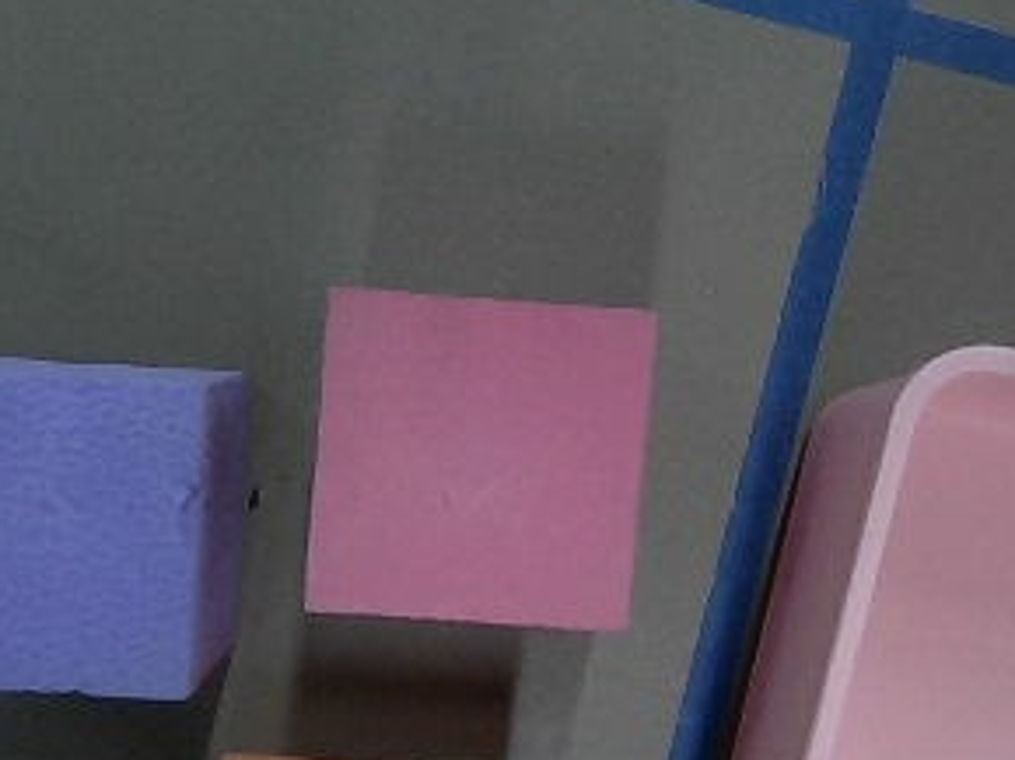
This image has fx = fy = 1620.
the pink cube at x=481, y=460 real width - 6 cm
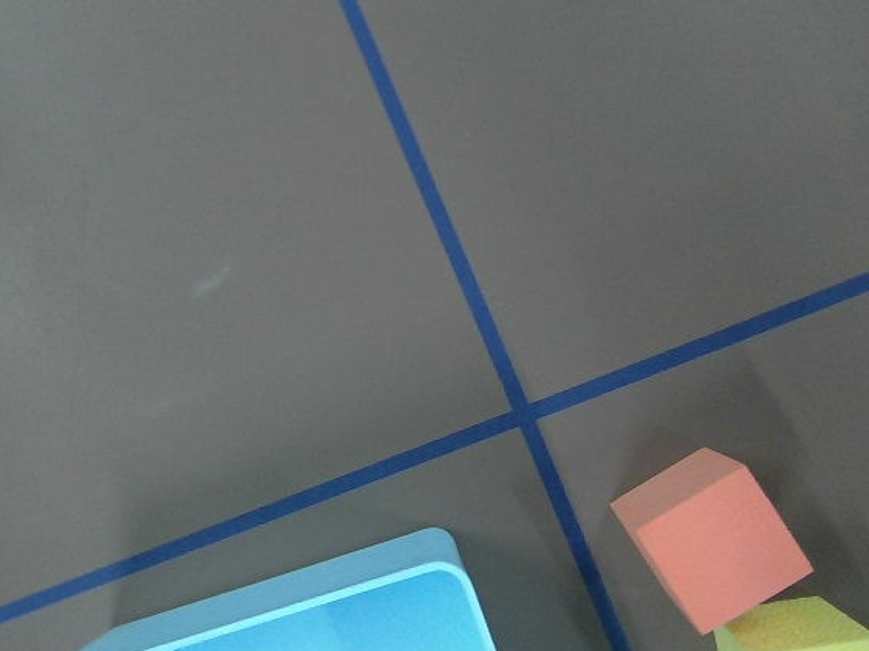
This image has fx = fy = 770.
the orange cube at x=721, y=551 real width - 6 cm
